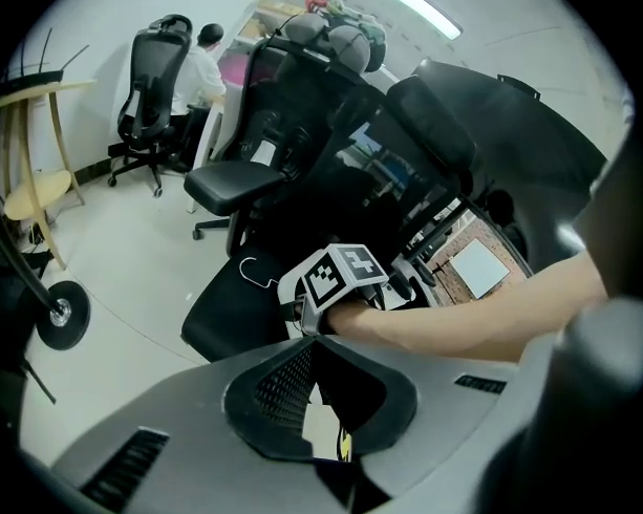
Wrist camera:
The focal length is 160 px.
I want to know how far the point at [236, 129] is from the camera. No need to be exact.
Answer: about 21 in
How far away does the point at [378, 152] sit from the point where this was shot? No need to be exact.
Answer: about 17 in
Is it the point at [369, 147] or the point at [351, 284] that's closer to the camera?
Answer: the point at [351, 284]
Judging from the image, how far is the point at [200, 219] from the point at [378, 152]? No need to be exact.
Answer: about 44 in
